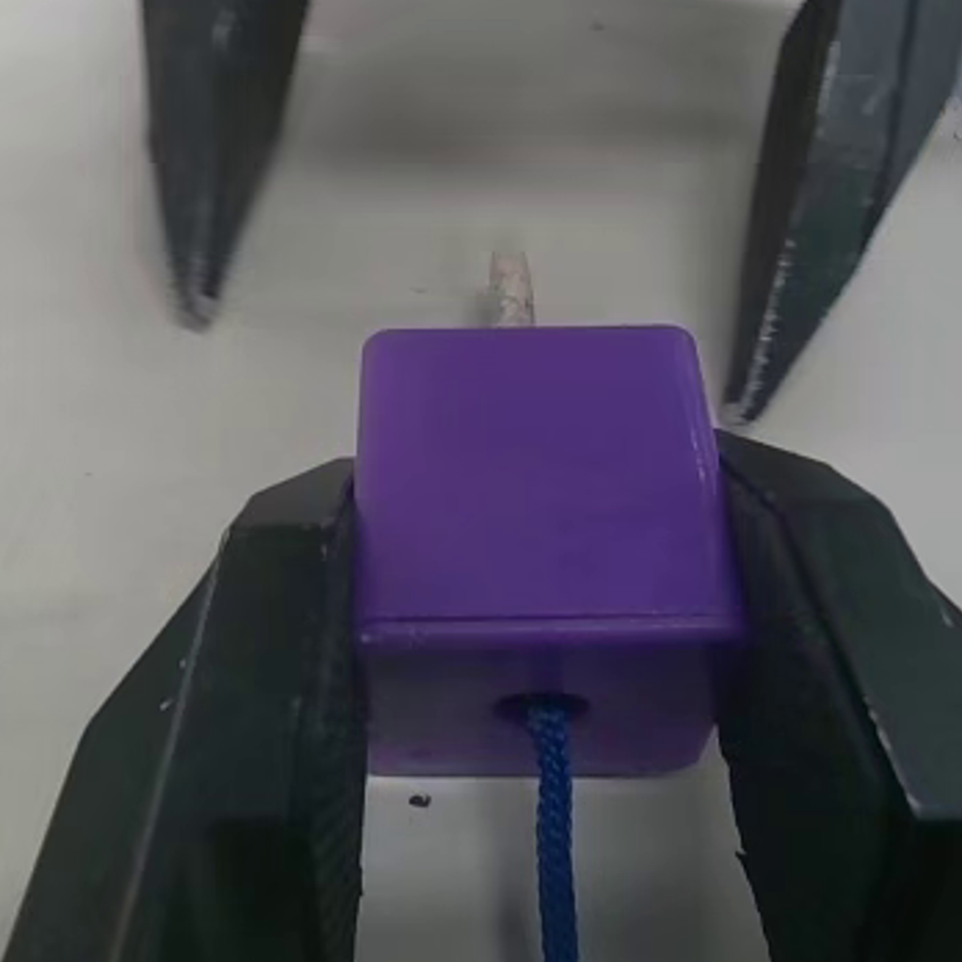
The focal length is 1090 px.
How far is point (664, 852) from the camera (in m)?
0.095
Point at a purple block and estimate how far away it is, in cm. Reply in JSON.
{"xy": [545, 551], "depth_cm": 8.1}
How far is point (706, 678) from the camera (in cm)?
8.1
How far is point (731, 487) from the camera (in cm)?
8.3
